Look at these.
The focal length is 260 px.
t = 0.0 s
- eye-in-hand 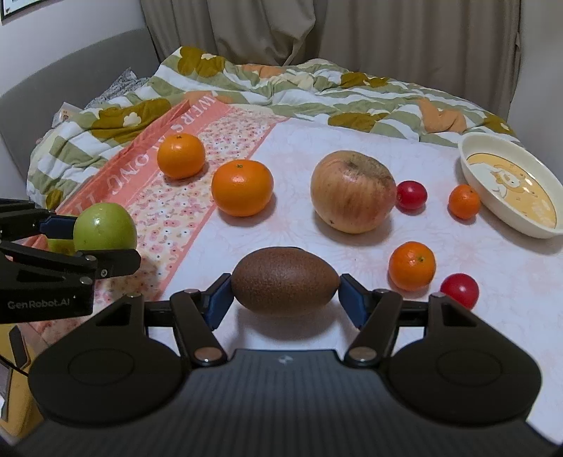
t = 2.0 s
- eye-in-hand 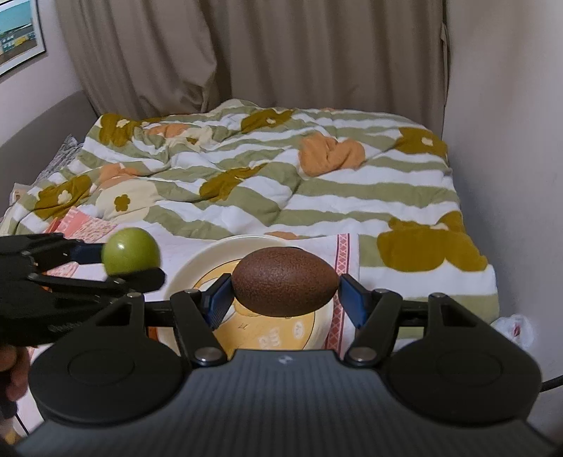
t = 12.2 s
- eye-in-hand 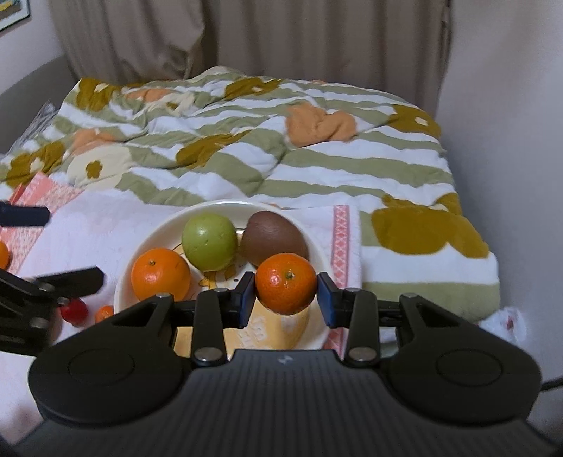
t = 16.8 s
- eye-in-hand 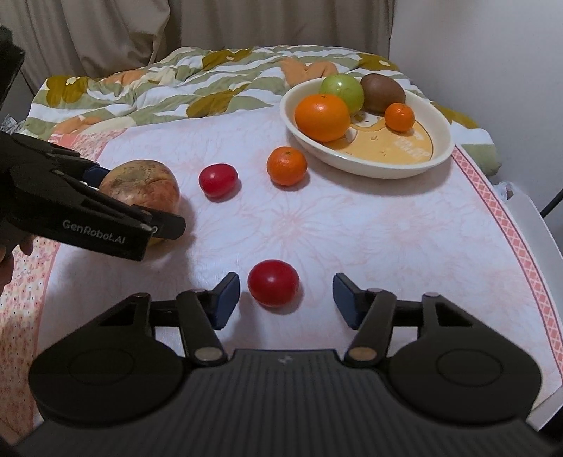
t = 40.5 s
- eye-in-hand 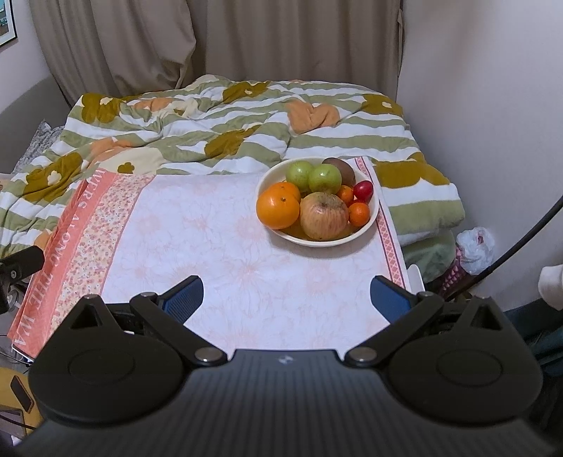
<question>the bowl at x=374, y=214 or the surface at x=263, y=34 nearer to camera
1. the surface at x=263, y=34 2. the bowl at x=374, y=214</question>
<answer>2. the bowl at x=374, y=214</answer>
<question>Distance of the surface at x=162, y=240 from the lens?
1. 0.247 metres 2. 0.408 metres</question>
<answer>2. 0.408 metres</answer>
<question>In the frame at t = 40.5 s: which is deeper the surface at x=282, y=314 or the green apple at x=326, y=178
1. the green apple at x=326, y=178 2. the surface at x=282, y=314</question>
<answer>1. the green apple at x=326, y=178</answer>
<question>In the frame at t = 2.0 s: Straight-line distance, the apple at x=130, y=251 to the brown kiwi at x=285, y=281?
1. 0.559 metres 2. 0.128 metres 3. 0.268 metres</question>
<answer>2. 0.128 metres</answer>
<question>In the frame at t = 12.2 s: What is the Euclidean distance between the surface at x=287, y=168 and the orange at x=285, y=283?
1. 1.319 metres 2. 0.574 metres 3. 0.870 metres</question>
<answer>2. 0.574 metres</answer>
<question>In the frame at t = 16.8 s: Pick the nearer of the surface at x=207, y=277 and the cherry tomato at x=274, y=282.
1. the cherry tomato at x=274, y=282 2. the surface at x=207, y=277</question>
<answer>1. the cherry tomato at x=274, y=282</answer>
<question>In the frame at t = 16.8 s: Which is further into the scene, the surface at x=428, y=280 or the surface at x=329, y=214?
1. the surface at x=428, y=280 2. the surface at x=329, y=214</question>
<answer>2. the surface at x=329, y=214</answer>
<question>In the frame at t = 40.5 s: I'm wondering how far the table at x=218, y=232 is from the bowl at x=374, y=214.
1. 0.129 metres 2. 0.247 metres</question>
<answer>2. 0.247 metres</answer>
